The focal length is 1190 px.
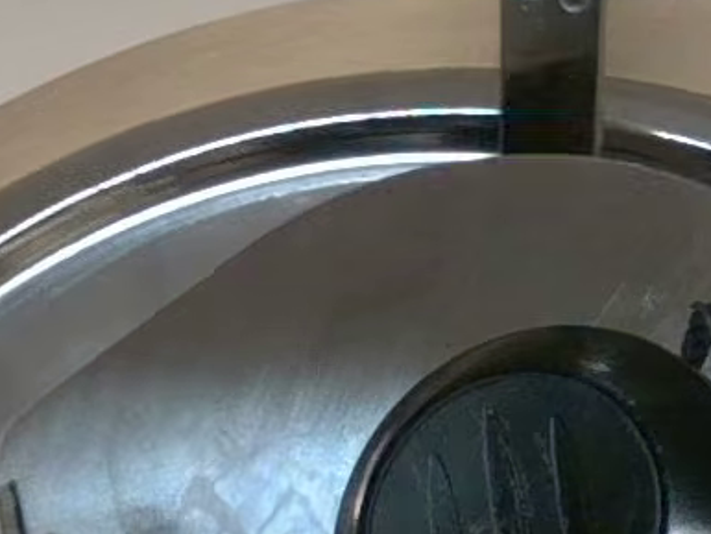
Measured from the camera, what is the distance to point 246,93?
0.23m

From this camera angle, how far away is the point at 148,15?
26.3cm

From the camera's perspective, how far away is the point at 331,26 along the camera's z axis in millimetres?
242

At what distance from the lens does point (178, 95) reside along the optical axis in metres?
0.23

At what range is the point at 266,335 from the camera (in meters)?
0.14

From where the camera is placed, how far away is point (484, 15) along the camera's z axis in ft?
0.78
